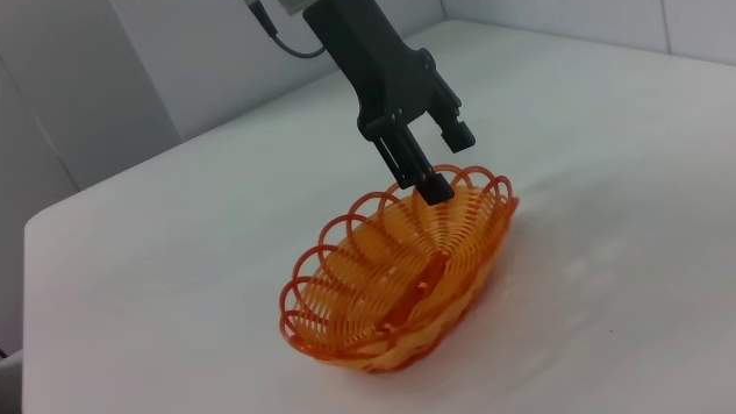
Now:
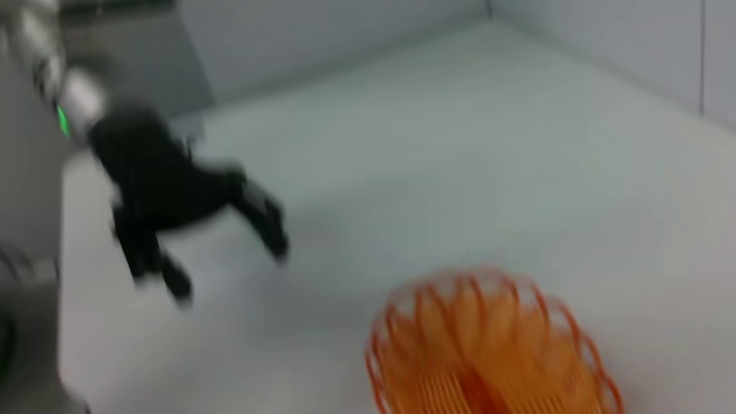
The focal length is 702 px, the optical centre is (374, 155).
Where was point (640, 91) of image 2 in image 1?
[606, 53]
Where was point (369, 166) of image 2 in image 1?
[342, 162]
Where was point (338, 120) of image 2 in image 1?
[308, 132]
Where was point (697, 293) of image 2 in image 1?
[698, 196]
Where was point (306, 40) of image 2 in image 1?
[268, 69]
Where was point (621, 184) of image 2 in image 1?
[602, 125]
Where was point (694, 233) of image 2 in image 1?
[685, 149]
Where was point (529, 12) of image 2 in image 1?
[487, 11]
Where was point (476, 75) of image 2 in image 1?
[442, 72]
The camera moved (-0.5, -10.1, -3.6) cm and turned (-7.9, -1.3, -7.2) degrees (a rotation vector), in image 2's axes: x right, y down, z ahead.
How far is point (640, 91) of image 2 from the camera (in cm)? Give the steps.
Match in image 1: (606, 53)
Lens distortion: small
Without the rotation = (606, 53) rotated by (7.9, 1.3, 7.2) degrees = (648, -17)
Disparity in y = -17 - 91 = -108 px
Pixels from centre = -17 - 155 = -172 px
Depth = (focal length · move down - pixels from centre · move ahead) / disparity = (702 · (-10.1) - (-172) · (-3.6)) / (-108) = (-7090.2 - 619.2) / (-108) = -7709.4 / (-108) = 71.4 cm
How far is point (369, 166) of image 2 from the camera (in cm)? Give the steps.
Match in image 1: (342, 162)
Lens distortion: small
Without the rotation = (342, 162) rotated by (7.9, 1.3, 7.2) degrees = (363, 62)
Disparity in y = 62 - 166 = -104 px
Pixels from centre = 62 - 155 = -93 px
Depth = (focal length · move down - pixels from centre · move ahead) / disparity = (702 · (-10.1) - (-93) · (-3.6)) / (-104) = (-7090.2 - 334.8) / (-104) = -7425 / (-104) = 71.4 cm
